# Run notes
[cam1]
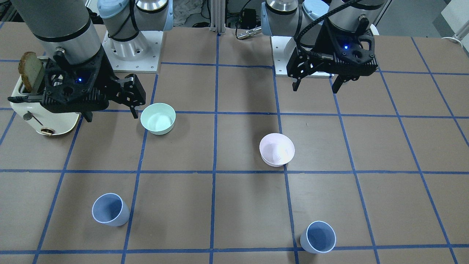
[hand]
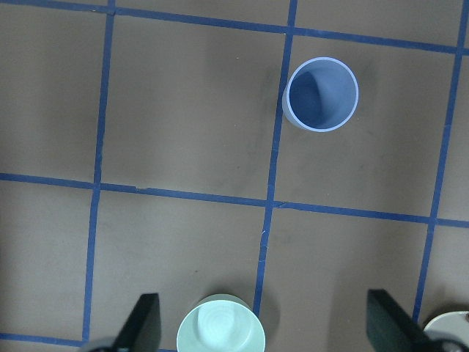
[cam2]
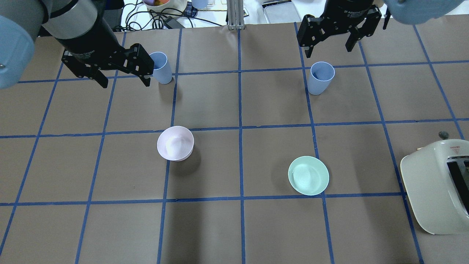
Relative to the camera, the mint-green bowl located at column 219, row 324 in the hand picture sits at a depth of 503 mm.
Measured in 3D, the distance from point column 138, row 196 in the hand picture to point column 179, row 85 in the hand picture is 165 mm.
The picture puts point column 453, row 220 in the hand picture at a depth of 488 mm.
